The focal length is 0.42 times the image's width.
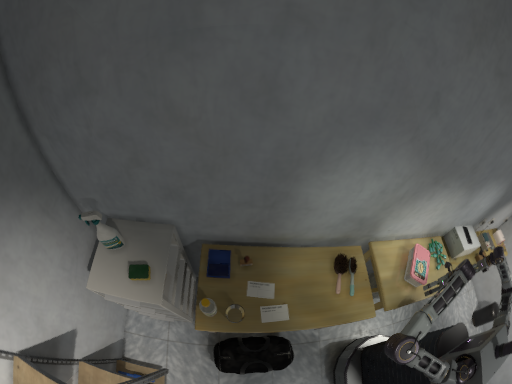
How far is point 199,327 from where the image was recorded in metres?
0.772

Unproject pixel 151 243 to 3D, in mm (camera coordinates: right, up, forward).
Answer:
(-484, -238, 889)

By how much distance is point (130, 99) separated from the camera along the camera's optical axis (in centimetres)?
47.8

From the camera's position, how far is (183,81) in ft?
1.505

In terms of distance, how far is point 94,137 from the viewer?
55.8 cm

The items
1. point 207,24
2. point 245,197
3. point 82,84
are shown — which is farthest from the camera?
point 245,197

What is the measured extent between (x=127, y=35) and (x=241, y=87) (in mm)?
320

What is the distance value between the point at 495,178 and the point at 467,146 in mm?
645

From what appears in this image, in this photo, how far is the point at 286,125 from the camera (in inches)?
22.56

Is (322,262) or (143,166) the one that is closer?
(143,166)

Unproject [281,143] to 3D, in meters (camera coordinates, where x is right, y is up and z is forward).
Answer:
(0.076, 0.145, 0.623)

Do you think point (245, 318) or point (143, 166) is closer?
point (143, 166)

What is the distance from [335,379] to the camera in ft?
3.629

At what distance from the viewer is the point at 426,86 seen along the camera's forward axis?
43.3cm

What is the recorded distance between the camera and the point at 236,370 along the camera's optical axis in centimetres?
102.5

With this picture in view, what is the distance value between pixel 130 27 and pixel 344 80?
0.538 metres

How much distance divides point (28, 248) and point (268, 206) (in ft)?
3.483

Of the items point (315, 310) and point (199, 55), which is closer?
point (199, 55)

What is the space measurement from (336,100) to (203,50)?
358 millimetres

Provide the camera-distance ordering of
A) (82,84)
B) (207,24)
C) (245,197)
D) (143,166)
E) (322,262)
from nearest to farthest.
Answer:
(207,24)
(82,84)
(143,166)
(245,197)
(322,262)

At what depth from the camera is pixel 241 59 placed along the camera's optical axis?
1.395 ft

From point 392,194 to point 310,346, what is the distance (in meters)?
1.347

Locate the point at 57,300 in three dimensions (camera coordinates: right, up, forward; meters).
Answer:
(-0.956, -0.523, 0.612)
